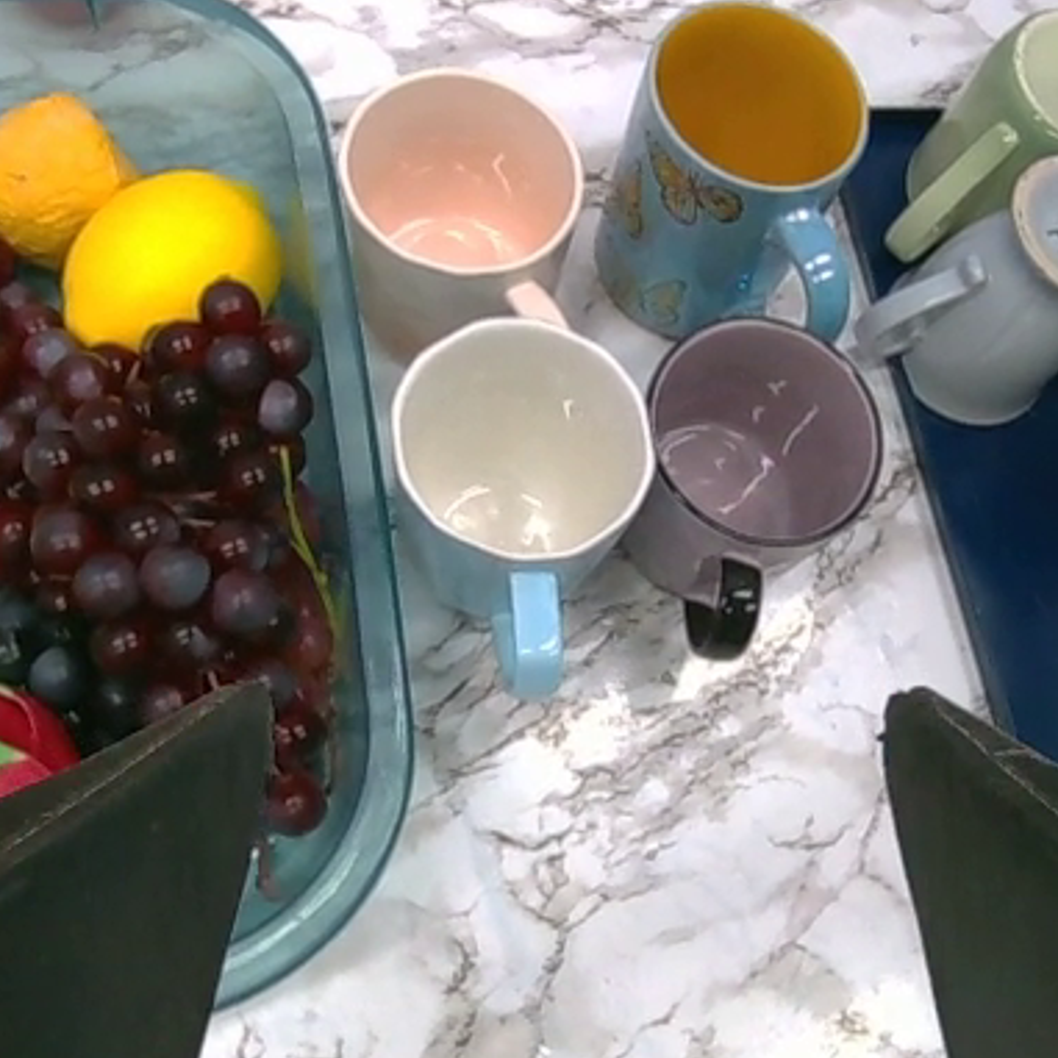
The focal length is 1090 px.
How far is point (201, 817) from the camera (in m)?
0.13
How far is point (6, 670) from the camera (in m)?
0.35
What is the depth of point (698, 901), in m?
0.42
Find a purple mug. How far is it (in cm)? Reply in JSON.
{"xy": [765, 423], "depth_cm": 45.0}
